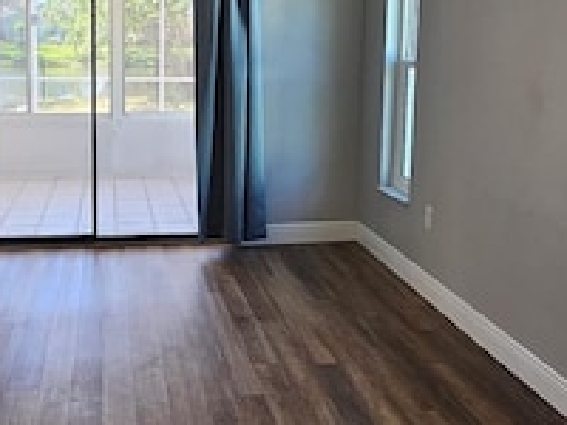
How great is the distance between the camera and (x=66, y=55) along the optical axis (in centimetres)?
700

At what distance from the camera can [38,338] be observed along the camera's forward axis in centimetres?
340

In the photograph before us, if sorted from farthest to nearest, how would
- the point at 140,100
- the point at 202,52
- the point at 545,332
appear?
the point at 140,100, the point at 202,52, the point at 545,332

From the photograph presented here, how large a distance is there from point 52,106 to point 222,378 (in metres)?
4.73

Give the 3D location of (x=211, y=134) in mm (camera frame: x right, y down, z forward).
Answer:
(-469, -505, 4778)

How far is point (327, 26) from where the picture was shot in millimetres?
4861

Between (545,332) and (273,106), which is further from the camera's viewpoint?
(273,106)

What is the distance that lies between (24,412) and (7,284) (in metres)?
1.49

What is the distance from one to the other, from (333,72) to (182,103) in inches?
103

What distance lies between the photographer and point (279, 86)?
192 inches

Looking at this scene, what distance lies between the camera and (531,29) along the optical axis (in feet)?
9.97

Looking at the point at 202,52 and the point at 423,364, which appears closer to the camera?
the point at 423,364

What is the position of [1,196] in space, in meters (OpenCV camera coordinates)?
(-2.36, -0.14, 6.20)

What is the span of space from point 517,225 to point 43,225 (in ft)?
11.2

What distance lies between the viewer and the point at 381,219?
15.7 ft

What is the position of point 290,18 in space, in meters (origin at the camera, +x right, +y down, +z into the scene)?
(0.04, -1.26, 4.79)

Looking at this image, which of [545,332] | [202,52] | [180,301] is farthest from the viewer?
[202,52]

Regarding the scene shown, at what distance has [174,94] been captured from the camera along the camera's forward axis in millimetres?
7195

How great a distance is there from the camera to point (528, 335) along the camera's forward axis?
316 centimetres

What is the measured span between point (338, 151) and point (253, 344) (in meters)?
2.00

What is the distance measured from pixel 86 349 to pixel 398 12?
268 centimetres

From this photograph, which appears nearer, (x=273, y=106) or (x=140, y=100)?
(x=273, y=106)

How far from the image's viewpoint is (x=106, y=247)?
15.8 ft
